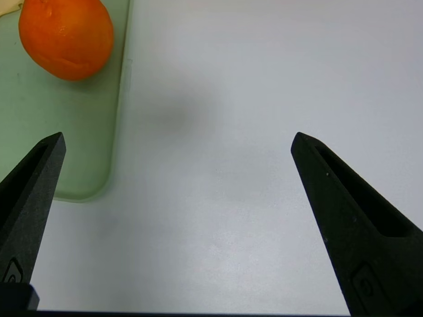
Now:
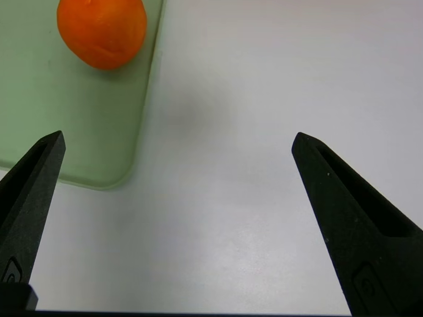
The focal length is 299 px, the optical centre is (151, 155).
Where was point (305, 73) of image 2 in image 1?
[275, 72]
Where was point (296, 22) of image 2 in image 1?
[263, 21]
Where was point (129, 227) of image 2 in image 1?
[110, 237]
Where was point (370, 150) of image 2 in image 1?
[343, 144]
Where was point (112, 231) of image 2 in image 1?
[94, 242]
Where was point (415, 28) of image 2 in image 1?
[378, 22]
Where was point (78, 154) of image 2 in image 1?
hidden
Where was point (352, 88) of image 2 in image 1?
[322, 84]
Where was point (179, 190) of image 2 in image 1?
[159, 197]
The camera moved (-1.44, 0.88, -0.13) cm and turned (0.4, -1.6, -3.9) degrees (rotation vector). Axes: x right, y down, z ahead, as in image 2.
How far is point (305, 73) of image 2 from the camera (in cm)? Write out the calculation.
Match in image 1: (275, 72)
Lens distortion: small
Corrected for the turn = (275, 72) rotated by (-0.4, 1.6, 3.9) degrees = (290, 82)
Shift in x = 290 - 305 = -15 px
Pixels from centre = 290 - 151 = 139 px
Depth = (focal length * move right - pixels from centre * move ahead) / shift = (299 * (-1.44) - 139 * (-0.13)) / (-15) = (-430.56 - (-18.07)) / (-15) = -412.49 / (-15) = 27.5 cm
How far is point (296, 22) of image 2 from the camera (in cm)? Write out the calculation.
Match in image 1: (263, 21)
Lens distortion: small
Corrected for the turn = (263, 21) rotated by (-0.4, 1.6, 3.9) degrees = (281, 30)
Shift in x = 281 - 296 = -15 px
Pixels from centre = 281 - 151 = 130 px
Depth = (focal length * move right - pixels from centre * move ahead) / shift = (299 * (-1.44) - 130 * (-0.13)) / (-15) = (-430.56 - (-16.9)) / (-15) = -413.66 / (-15) = 27.6 cm
